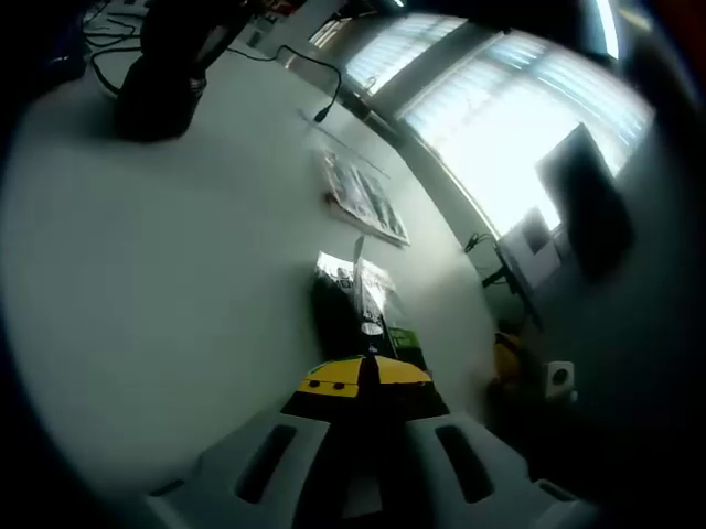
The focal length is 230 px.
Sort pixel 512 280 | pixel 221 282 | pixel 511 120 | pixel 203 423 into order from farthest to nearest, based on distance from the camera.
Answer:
pixel 511 120 → pixel 512 280 → pixel 221 282 → pixel 203 423

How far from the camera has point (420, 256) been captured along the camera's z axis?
0.412 m

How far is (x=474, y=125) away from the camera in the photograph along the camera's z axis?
143.9 centimetres

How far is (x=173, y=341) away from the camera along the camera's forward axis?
81 mm

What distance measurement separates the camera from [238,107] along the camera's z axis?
0.281 m

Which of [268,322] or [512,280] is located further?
[512,280]

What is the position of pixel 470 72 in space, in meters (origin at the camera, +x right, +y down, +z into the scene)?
(1.044, -1.728, 1.496)

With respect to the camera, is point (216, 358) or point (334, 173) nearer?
point (216, 358)

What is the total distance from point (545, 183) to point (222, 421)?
3.462 feet

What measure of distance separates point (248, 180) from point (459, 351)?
34.5 centimetres

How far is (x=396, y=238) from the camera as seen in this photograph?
0.364m

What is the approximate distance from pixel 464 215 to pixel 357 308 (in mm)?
1421

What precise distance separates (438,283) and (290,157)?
12.52 inches

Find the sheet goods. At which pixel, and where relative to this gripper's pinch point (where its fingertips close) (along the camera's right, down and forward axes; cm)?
[352, 302], offset (-0.3, -1.5, 4.8)

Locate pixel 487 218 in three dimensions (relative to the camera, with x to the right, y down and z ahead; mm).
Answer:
(794, -229, 1289)

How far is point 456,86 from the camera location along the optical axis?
159.7 cm

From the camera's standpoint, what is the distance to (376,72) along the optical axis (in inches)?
96.70

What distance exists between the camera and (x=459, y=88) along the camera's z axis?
1.568m
